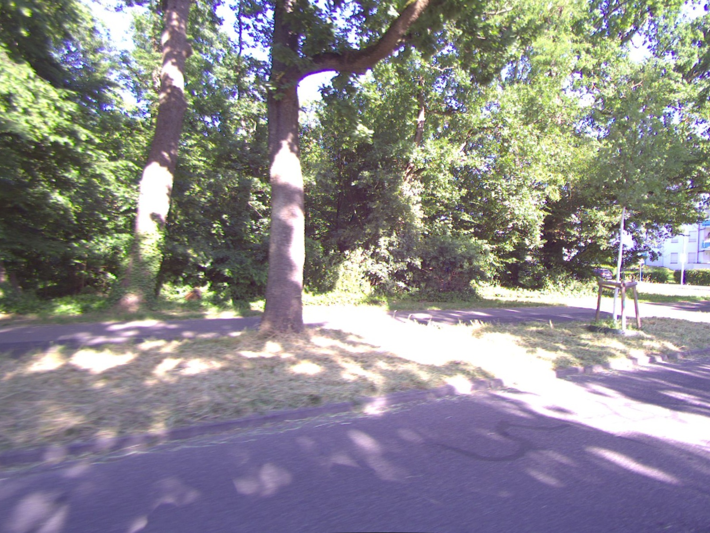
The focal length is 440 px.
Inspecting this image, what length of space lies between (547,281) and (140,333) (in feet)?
58.6

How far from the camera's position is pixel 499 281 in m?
23.2

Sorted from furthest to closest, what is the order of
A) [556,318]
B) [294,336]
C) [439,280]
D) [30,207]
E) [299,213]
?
[439,280] > [30,207] > [556,318] > [299,213] > [294,336]

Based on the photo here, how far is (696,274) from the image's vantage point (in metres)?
41.9

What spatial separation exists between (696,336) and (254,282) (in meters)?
12.0

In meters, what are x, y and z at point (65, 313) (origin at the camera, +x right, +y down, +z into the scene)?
(-5.77, 0.90, 9.17)

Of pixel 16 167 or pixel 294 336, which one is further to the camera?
pixel 16 167

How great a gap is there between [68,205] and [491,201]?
55.4 feet

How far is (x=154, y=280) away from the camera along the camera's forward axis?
12.8 m

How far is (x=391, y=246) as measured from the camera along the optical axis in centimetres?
1534

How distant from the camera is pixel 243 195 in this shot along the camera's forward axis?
58.0 ft

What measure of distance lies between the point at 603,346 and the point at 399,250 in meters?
9.19

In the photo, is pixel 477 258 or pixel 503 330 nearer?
pixel 503 330

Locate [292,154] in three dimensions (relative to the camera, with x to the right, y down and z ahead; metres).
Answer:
(-1.13, -1.97, 8.12)

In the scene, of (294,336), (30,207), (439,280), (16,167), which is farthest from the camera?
(439,280)

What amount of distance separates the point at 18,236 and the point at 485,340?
10337 millimetres

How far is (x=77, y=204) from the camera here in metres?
12.8

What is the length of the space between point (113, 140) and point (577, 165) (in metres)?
11.6

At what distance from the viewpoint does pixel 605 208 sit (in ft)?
61.4

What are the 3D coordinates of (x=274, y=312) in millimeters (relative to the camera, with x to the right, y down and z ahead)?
(-1342, 736, 7485)

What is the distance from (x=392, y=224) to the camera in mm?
18351

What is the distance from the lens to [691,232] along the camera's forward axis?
55144mm

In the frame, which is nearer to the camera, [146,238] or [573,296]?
[146,238]
